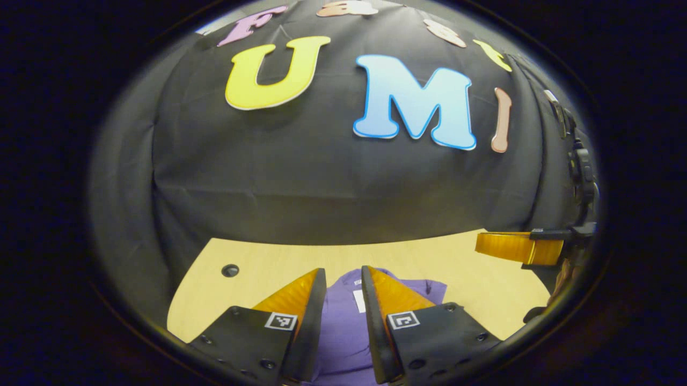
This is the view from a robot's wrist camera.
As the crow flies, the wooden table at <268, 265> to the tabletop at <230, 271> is 5 inches.
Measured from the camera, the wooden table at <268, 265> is 18 inches away.
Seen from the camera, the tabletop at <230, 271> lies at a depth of 16 inches.
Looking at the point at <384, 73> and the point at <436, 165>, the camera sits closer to the point at <384, 73>.
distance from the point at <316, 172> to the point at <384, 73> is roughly 16 inches
